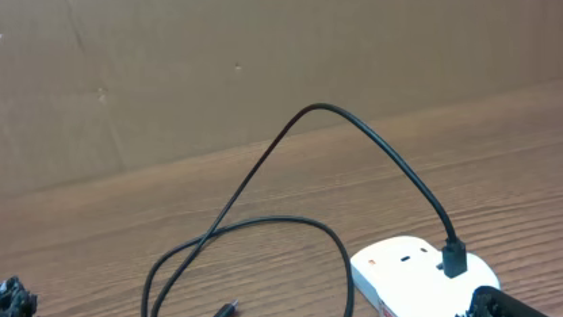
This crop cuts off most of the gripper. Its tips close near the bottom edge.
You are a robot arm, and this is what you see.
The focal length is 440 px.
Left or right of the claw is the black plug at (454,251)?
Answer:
right
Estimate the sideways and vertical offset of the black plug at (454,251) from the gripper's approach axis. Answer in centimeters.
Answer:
11.4 right and 9.0 down
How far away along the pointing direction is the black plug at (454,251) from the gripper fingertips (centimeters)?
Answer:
13.5
